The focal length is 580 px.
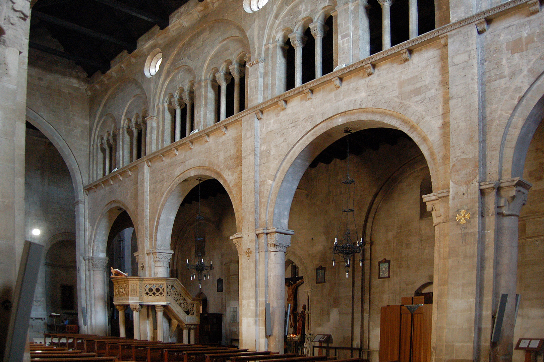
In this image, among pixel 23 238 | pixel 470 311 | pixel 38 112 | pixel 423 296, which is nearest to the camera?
pixel 23 238

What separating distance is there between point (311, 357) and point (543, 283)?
5.36 meters

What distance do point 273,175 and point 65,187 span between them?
1745 centimetres

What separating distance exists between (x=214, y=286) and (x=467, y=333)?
15.2 meters

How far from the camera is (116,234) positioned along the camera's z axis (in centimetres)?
2594

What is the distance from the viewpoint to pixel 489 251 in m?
9.90

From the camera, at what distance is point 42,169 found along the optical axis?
28312 mm

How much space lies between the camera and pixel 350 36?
44.2 feet

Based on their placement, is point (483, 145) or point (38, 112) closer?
point (483, 145)

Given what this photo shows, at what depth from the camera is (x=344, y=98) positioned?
13.3 meters

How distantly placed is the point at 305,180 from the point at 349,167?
255 cm

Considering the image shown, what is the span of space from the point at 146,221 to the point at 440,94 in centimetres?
1147

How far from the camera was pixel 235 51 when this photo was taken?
56.4 feet

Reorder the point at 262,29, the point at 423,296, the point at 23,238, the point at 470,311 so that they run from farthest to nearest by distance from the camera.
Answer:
the point at 262,29, the point at 423,296, the point at 470,311, the point at 23,238

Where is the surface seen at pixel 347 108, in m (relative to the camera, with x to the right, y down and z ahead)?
(1.71, -1.64, 13.17)

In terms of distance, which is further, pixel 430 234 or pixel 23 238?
pixel 430 234

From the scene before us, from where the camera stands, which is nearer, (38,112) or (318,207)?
(318,207)

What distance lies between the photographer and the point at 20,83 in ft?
22.7

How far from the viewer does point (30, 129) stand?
27734mm

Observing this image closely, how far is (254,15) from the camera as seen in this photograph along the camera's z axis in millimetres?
16406

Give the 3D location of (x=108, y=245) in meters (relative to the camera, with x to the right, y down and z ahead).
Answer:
(-7.43, 2.91, 26.39)

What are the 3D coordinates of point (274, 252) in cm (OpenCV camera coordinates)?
(7, 179, 1448)

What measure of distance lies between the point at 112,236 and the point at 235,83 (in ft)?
38.8
